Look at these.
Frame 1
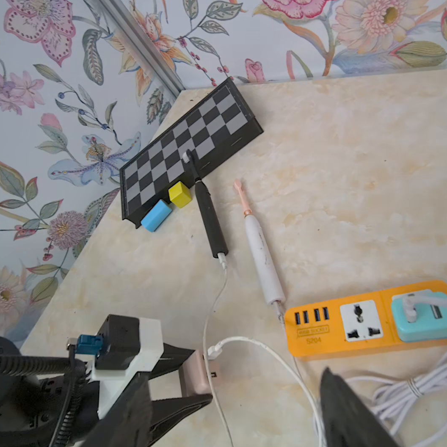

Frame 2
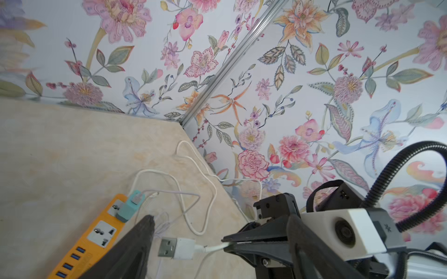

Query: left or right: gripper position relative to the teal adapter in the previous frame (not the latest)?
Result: Left.
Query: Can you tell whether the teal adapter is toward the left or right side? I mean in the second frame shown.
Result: Left.
